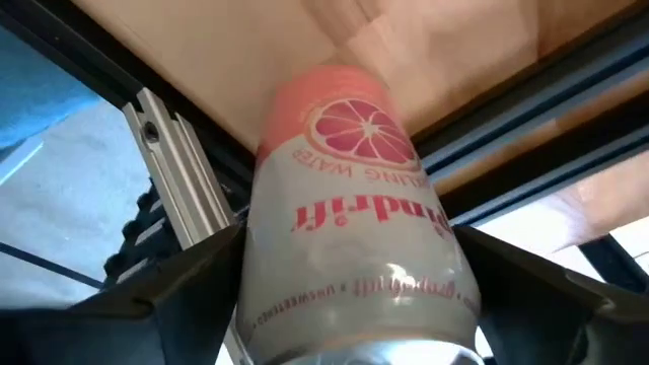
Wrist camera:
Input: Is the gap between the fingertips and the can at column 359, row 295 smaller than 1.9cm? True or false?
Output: false
